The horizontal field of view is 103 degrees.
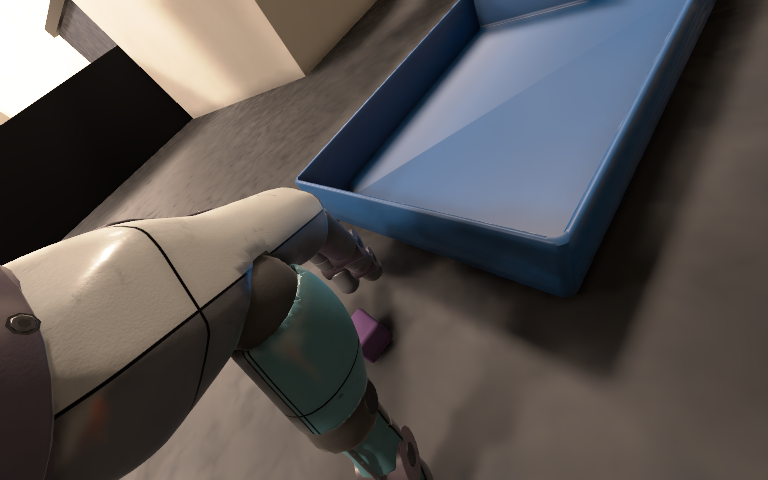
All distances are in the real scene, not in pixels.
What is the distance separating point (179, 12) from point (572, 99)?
1106 millimetres

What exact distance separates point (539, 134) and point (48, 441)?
32.9cm

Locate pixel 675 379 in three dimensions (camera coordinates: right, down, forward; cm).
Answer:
(13.8, 6.6, 14.6)

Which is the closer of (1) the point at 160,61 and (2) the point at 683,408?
(2) the point at 683,408

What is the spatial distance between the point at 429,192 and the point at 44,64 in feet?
19.70

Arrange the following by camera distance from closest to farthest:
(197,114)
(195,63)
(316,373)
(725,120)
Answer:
(316,373) → (725,120) → (195,63) → (197,114)

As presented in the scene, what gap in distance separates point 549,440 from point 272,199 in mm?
176

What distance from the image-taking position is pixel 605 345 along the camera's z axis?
0.546ft

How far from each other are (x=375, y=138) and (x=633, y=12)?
30.4cm

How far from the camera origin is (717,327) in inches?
5.88

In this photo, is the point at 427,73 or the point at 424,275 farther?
the point at 427,73

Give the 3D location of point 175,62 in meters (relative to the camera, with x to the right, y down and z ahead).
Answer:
(-0.749, -0.638, 1.100)

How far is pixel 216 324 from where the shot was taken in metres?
0.07

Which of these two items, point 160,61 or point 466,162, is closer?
point 466,162

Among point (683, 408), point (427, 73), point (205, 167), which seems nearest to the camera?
point (683, 408)

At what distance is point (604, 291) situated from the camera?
0.598ft

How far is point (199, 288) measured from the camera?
7.3 cm

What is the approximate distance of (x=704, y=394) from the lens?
0.14 meters

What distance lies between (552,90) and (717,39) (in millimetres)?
122

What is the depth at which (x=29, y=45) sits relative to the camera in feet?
12.32

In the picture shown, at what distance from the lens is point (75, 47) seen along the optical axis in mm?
3665

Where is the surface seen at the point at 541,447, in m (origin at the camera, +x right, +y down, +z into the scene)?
(0.079, 0.104, 0.154)

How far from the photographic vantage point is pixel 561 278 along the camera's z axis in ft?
0.56
